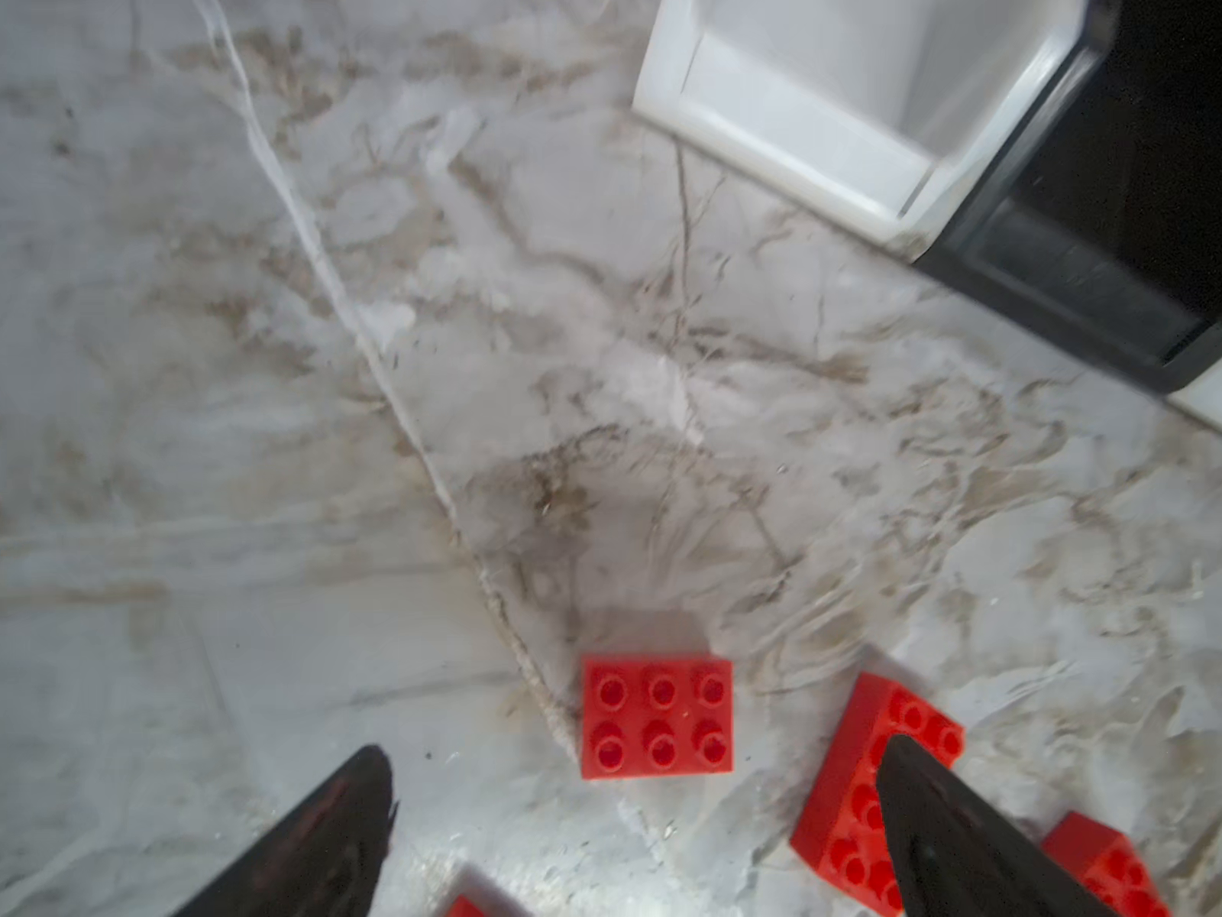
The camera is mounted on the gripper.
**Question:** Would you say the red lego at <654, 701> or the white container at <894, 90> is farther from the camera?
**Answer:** It's the white container.

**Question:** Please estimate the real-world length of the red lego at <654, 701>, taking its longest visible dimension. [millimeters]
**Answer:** Around 48 mm, longest side.

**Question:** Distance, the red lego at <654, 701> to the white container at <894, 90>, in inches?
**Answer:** 10.5 in or so.

